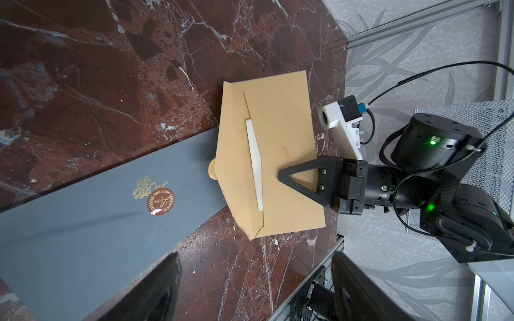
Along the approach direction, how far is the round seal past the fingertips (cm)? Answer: Approx. 10.0 centimetres.
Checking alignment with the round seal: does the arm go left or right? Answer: Hmm, left.
